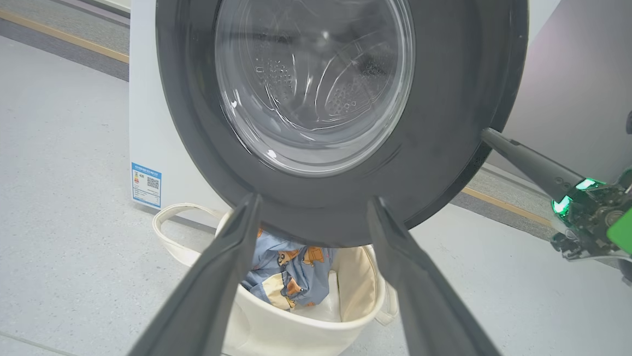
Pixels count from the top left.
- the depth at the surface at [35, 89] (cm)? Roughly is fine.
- 93 centimetres
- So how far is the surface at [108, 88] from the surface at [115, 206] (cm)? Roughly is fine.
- 71 centimetres
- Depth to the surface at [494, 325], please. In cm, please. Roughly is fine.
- 75 centimetres
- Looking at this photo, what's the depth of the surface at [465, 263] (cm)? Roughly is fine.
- 93 centimetres
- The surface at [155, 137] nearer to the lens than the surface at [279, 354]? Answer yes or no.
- no
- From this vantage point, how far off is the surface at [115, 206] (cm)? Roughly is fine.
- 67 centimetres
